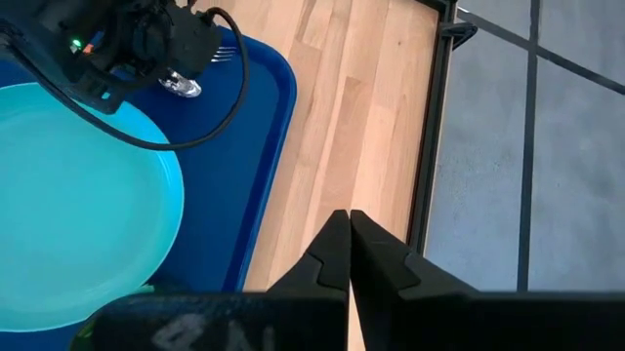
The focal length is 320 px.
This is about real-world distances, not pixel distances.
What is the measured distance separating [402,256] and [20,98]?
42.6 centimetres

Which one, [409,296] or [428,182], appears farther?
[428,182]

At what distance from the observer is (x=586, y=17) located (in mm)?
1947

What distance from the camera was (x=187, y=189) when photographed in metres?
0.395

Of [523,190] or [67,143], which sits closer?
[67,143]

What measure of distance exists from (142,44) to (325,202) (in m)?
0.288

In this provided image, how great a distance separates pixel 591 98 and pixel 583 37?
1.304ft

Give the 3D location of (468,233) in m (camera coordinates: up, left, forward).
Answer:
(-0.255, -0.705, 1.426)

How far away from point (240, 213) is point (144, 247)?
0.116m

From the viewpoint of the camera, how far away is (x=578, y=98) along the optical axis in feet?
5.909

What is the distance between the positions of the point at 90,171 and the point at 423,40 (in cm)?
53.8

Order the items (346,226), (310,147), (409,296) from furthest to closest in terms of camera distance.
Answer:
(310,147), (346,226), (409,296)

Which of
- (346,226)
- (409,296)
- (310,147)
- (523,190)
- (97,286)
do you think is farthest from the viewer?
(523,190)

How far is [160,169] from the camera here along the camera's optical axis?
37.5 cm

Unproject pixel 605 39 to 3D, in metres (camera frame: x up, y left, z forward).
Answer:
(0.859, -1.833, 1.967)

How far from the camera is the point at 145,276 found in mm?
342

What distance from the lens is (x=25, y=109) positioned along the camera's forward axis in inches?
13.28

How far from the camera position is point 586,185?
1.708 meters

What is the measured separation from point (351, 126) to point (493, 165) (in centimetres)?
133.3

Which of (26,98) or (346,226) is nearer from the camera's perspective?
(346,226)

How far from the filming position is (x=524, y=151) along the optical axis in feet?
5.285

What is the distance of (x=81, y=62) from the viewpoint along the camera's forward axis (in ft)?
0.810

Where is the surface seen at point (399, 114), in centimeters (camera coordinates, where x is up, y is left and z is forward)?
(10.1, -14.2, 51.3)
